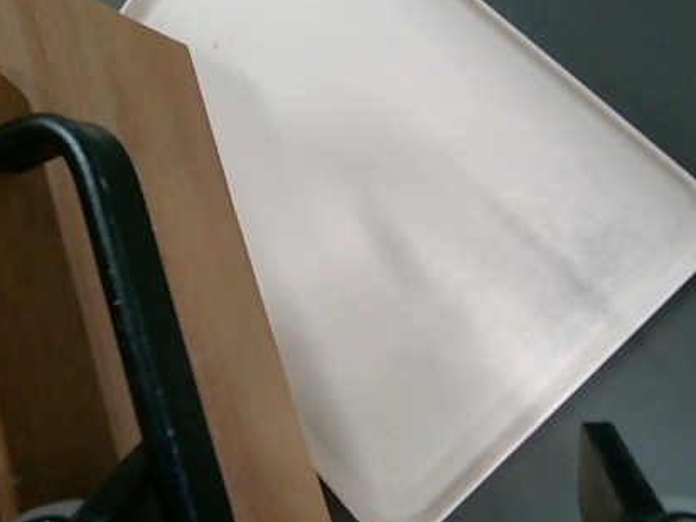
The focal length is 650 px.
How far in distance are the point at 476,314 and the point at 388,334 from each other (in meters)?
0.06

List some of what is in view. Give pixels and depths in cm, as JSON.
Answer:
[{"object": "tray", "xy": [430, 245], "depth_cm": 37.5}, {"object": "handle", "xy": [145, 314], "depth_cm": 13.1}]

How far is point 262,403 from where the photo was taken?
0.23 m

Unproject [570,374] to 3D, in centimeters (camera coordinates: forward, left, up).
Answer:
(34.4, -12.0, -6.1)

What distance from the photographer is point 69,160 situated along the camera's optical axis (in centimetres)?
14.2

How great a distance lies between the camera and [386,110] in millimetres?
382

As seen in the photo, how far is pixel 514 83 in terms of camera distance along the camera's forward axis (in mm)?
349

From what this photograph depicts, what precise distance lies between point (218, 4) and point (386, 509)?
337 mm

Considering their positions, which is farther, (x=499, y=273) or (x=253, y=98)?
(x=253, y=98)

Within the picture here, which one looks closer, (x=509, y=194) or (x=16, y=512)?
(x=16, y=512)

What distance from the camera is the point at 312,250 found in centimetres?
40.7

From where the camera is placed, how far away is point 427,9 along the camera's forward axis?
0.37 m

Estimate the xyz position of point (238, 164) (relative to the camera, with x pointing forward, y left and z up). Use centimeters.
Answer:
(42.7, 7.0, 6.3)

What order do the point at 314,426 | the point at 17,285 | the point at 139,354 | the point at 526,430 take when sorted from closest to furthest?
1. the point at 139,354
2. the point at 17,285
3. the point at 526,430
4. the point at 314,426

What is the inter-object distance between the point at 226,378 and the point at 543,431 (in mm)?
210

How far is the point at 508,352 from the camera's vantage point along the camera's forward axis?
14.14 inches

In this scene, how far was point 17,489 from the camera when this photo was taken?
14.1 cm

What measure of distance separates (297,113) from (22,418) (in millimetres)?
291
